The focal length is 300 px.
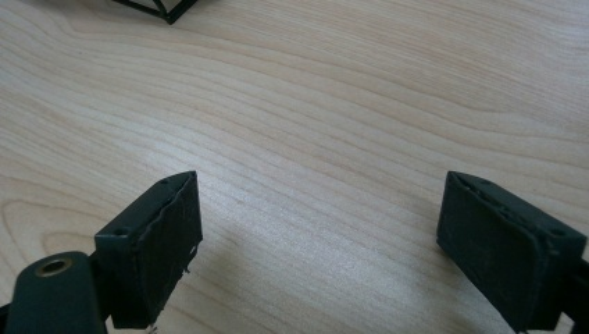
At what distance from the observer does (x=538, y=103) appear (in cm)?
12.3

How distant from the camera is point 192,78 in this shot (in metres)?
0.148

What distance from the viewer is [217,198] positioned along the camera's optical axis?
4.64 inches

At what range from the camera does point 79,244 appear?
11.5 centimetres

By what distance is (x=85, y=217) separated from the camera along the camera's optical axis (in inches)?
4.70

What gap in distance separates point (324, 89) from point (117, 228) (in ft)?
0.337

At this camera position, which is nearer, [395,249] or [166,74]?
[395,249]

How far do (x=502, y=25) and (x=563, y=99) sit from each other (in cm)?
4.7

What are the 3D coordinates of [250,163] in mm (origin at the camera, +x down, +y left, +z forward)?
(-1, 18, 123)

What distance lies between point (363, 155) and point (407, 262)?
43 millimetres

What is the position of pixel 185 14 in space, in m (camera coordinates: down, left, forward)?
(-0.087, 0.062, 0.172)

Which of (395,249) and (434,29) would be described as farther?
(434,29)

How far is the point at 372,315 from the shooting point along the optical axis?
0.309ft

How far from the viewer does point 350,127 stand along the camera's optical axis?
127 millimetres

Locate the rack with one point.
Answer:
(156, 7)

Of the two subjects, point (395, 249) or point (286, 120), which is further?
point (286, 120)

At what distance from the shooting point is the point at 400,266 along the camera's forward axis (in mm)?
100

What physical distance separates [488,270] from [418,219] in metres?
0.037
